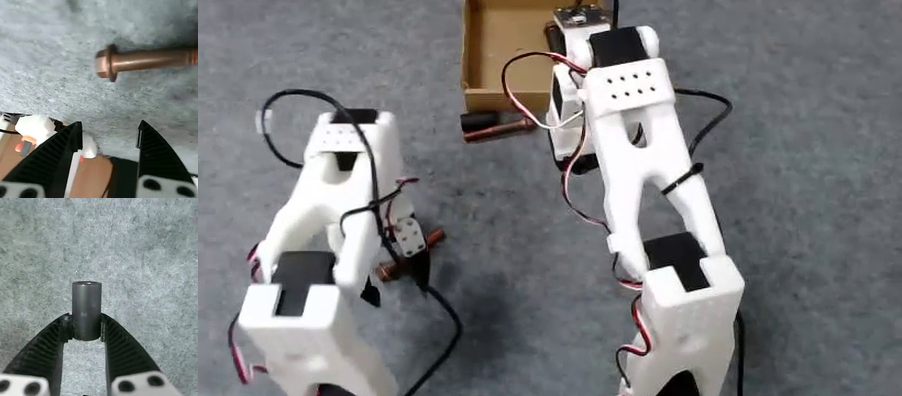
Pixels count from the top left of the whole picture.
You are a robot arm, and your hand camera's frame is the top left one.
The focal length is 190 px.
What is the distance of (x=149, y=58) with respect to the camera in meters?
0.102

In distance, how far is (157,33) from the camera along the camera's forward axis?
0.324 feet

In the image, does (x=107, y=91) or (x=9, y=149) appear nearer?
(x=107, y=91)

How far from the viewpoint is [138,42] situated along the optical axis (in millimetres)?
106

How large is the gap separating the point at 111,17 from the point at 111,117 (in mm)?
115

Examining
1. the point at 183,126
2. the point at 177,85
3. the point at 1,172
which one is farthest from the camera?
the point at 1,172

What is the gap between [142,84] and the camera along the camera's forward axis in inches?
5.41

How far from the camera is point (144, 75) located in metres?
0.128

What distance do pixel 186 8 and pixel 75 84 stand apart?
0.303ft

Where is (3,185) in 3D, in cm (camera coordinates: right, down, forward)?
(-3.8, 3.4, 7.3)

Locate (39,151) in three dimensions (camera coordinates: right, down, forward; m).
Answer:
(-0.032, 0.028, 0.100)

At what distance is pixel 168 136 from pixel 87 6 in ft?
0.557

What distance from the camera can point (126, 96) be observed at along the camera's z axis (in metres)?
0.154

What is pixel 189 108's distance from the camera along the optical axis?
0.508 feet

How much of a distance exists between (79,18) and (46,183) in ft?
0.268

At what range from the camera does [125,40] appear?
0.107m

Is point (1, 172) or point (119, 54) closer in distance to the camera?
point (119, 54)
